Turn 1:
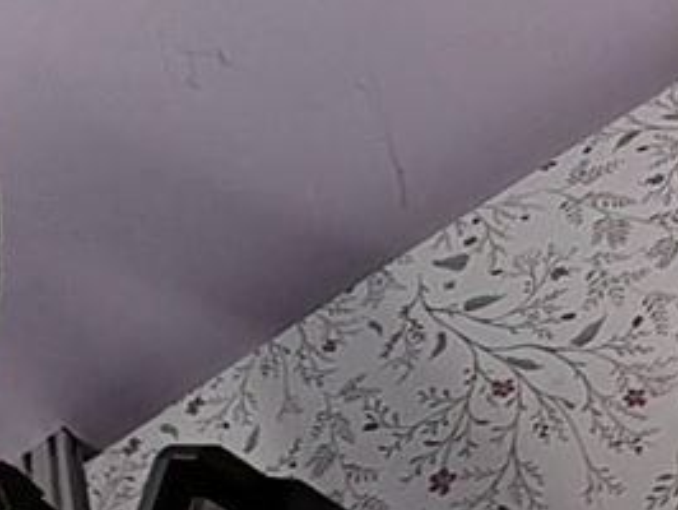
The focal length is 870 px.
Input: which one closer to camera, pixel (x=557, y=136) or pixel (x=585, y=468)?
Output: pixel (x=585, y=468)
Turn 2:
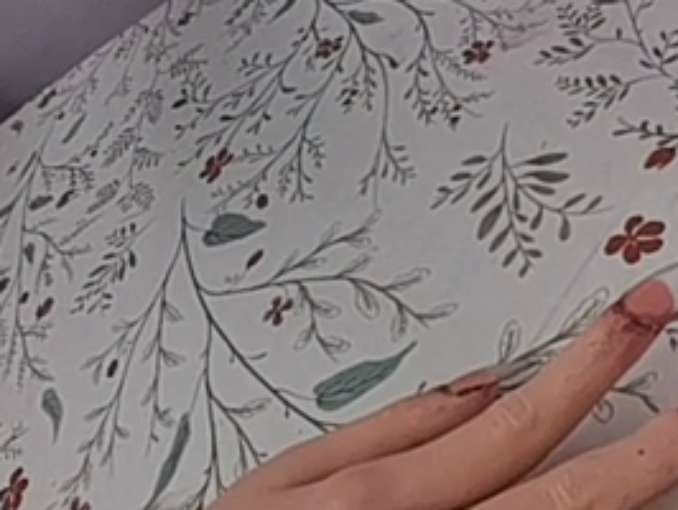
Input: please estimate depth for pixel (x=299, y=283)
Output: 30.0 cm
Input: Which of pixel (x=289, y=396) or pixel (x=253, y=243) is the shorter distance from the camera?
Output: pixel (x=289, y=396)
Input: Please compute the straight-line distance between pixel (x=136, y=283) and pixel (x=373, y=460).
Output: 18.0 cm
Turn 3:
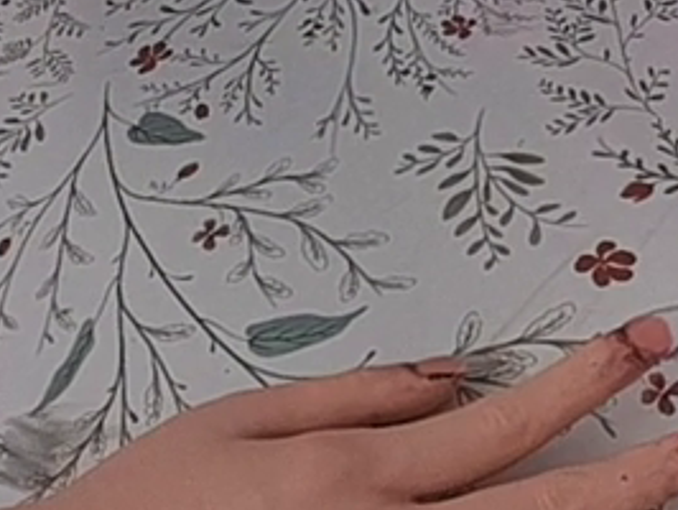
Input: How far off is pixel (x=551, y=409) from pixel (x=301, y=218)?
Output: 11.5 cm
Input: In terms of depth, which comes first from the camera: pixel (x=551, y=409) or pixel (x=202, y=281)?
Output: pixel (x=551, y=409)
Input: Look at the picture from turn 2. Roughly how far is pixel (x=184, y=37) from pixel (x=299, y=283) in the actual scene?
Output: 25.8 cm
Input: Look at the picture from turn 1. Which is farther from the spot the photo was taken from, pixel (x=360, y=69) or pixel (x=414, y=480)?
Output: pixel (x=360, y=69)
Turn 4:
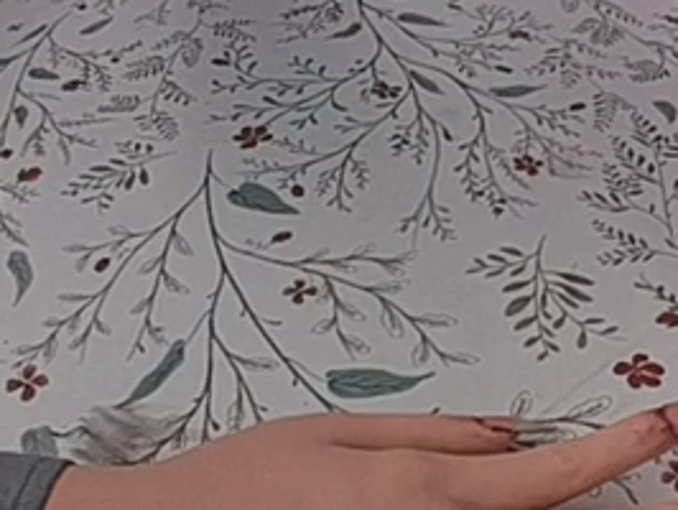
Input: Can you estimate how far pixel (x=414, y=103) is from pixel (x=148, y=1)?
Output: 20.7 cm
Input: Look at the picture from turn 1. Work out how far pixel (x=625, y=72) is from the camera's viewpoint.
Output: 77.6 cm
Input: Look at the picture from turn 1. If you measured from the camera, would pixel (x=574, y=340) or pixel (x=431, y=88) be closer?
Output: pixel (x=574, y=340)
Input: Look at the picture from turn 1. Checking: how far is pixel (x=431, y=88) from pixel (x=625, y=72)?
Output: 19.9 cm
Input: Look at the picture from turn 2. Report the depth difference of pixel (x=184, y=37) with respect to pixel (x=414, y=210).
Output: 21.1 cm
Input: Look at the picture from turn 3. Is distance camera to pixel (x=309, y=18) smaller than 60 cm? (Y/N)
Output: Y
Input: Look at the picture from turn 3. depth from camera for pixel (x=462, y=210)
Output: 26.6 cm
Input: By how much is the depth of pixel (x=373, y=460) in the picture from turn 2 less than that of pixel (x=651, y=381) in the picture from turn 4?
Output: 6.8 cm
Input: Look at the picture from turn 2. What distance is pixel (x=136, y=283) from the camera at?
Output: 35.9 cm
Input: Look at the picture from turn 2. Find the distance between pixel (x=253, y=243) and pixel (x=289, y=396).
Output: 7.9 cm
